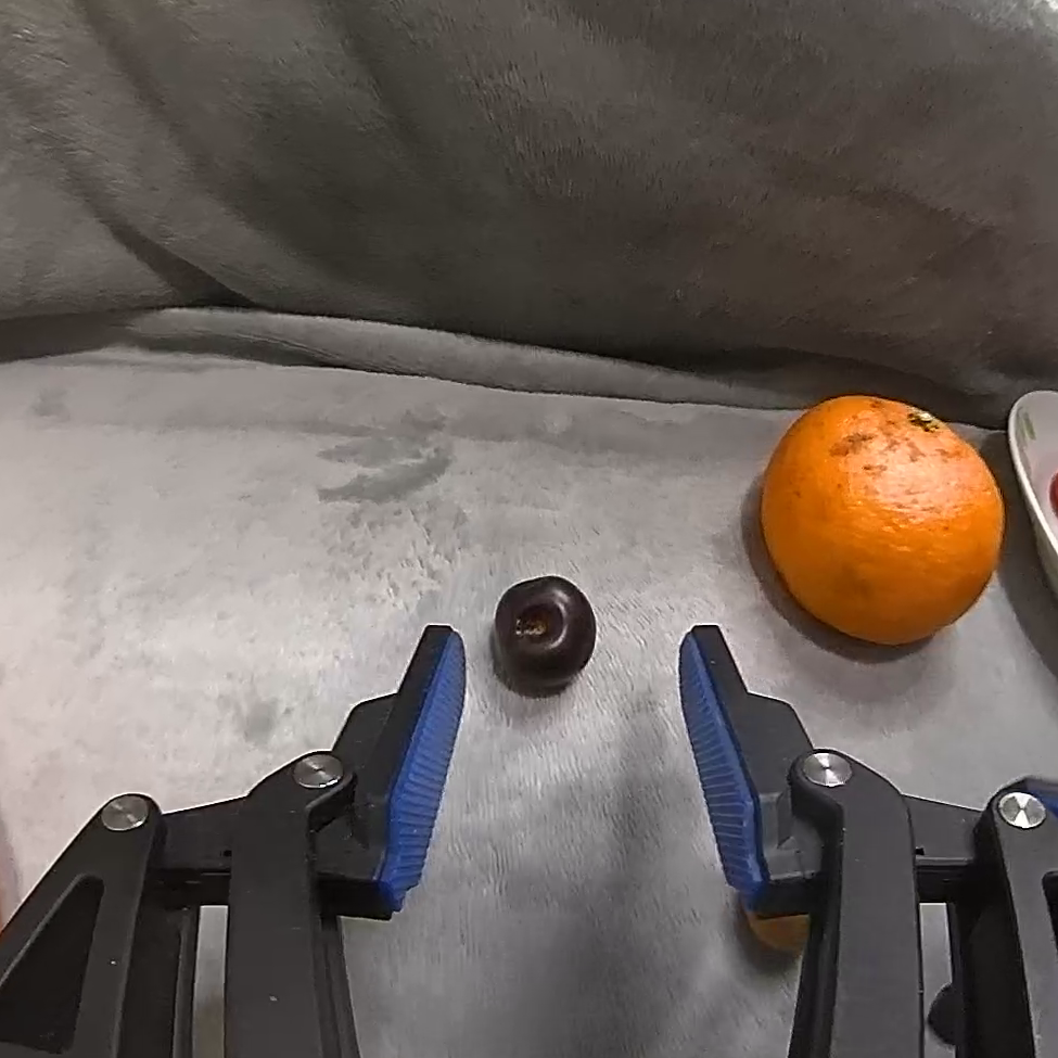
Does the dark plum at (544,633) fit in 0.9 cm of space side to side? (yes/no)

no

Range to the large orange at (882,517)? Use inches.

5.8 in

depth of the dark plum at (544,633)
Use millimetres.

139 mm

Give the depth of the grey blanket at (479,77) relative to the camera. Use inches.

5.6 in

